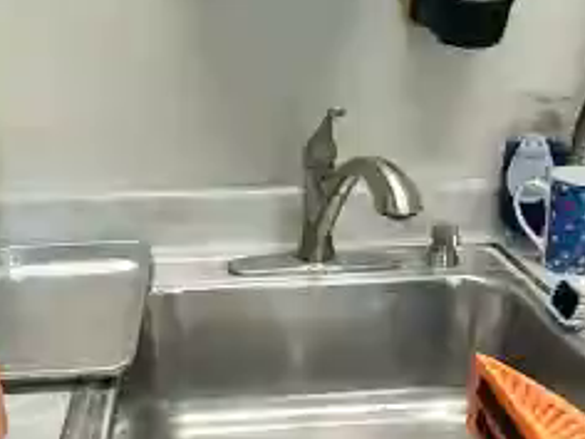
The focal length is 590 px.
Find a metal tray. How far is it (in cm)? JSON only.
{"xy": [50, 308], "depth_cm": 77.3}
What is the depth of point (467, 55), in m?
0.886
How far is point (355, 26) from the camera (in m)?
0.855
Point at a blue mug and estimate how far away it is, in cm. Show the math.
Pixel: (581, 192)
Edge pixels: (548, 268), (573, 167)
Span in the image = √((573 − 548)² + (268 − 167)²) = 104 px
Real span ≈ 14.9 cm
Distance = focal length × real span / span in the image = 590 × 14.9 / 104 = 84.5 cm
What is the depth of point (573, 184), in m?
0.801
